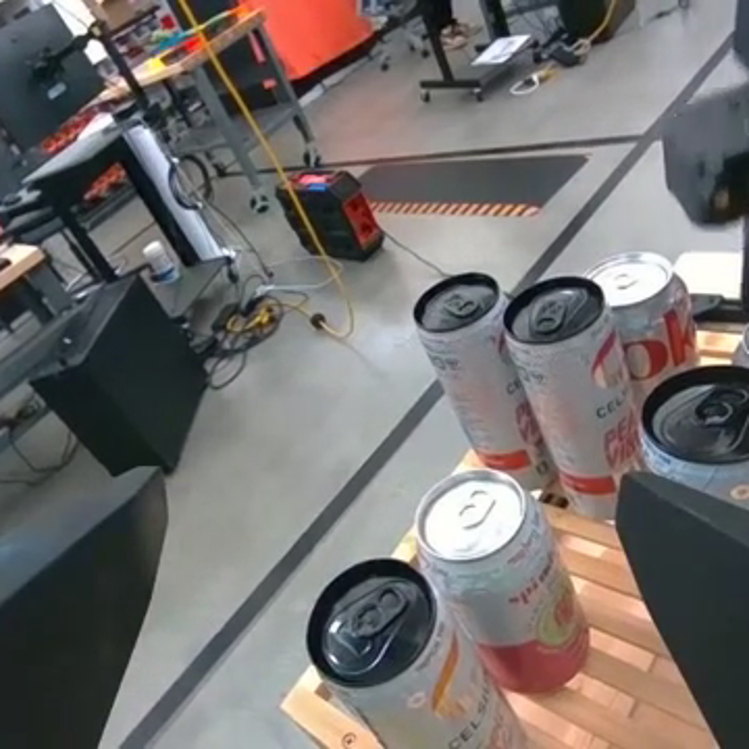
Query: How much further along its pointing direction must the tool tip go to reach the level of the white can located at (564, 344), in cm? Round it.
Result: 23
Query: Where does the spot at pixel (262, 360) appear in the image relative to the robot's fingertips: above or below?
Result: above
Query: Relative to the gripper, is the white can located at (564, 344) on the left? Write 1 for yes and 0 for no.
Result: 0
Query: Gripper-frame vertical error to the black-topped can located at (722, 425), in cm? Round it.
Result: 5 down
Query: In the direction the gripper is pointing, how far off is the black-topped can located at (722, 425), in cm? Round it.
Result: 14
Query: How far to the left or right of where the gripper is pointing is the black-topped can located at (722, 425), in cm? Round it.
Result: 14 to the right
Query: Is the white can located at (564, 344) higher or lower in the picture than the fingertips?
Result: higher
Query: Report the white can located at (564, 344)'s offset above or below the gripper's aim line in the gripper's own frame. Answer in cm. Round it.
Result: 4 down
